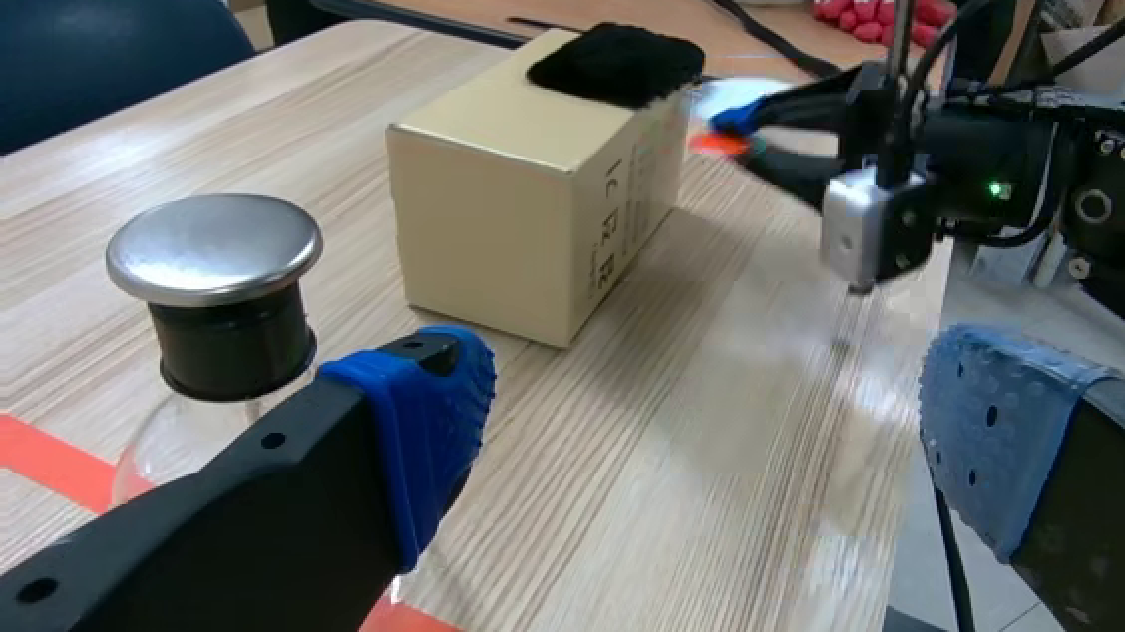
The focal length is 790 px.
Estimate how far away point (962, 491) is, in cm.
11.3
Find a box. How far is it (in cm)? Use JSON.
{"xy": [529, 192], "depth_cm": 35.3}
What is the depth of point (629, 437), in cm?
36.3
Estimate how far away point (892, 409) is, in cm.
39.4
